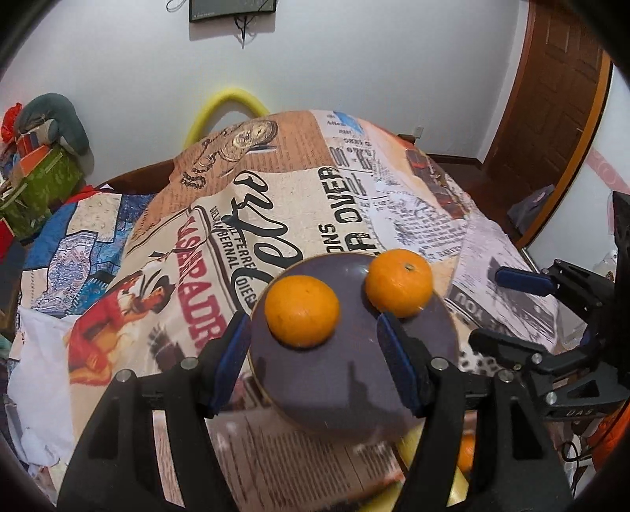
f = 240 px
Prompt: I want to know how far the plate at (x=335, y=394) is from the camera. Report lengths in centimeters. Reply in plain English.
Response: The distance from the camera to the plate at (x=335, y=394) is 17.4 cm.

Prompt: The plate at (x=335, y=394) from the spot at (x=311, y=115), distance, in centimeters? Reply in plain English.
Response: The Euclidean distance from the plate at (x=335, y=394) to the spot at (x=311, y=115) measures 53.4 cm.

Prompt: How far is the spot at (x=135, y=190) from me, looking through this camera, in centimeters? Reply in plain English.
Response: From the viewpoint of this photo, the spot at (x=135, y=190) is 61.1 cm away.

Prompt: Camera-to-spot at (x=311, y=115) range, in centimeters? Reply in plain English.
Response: From the lens, the spot at (x=311, y=115) is about 49.0 cm away.

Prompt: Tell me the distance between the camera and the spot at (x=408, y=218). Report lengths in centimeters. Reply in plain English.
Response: The estimated depth of the spot at (x=408, y=218) from the camera is 35.6 cm.

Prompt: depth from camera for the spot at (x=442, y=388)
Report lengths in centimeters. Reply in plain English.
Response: The distance from the camera to the spot at (x=442, y=388) is 6.1 cm.

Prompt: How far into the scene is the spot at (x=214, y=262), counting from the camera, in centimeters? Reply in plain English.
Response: The camera's distance to the spot at (x=214, y=262) comes out to 24.5 cm.

